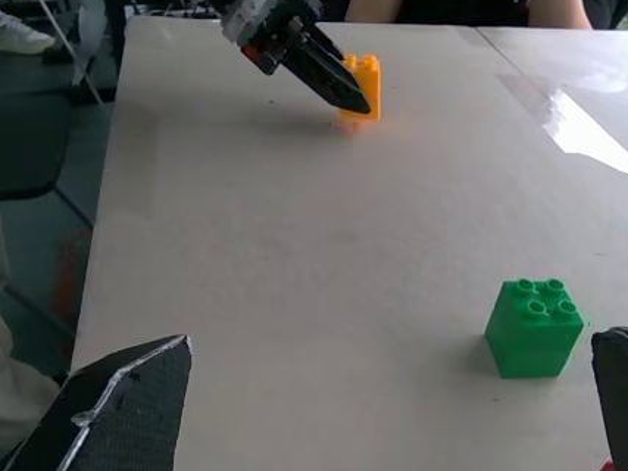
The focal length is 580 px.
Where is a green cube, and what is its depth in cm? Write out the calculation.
Position in the image: (534, 327)
Edge pixels: (487, 328), (583, 328)
Apparent size = 583 - 487 = 96 px
Real size ≈ 4.4 cm
Distance from the camera = focal length × real size / apparent size = 580 × 4.4 / 96 = 26.6 cm
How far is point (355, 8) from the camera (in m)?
0.880
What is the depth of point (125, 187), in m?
0.353
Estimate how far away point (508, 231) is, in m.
0.351
